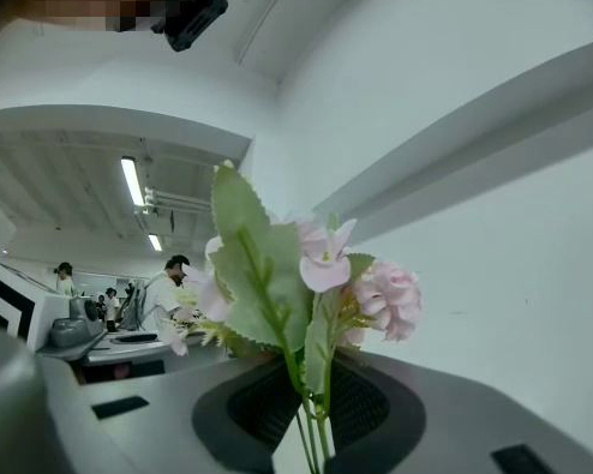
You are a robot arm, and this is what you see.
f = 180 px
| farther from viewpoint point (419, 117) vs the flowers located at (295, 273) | Point (419, 117) |
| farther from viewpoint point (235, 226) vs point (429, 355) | Point (429, 355) |
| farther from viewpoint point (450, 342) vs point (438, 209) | Point (438, 209) |
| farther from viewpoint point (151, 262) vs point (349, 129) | Point (151, 262) |
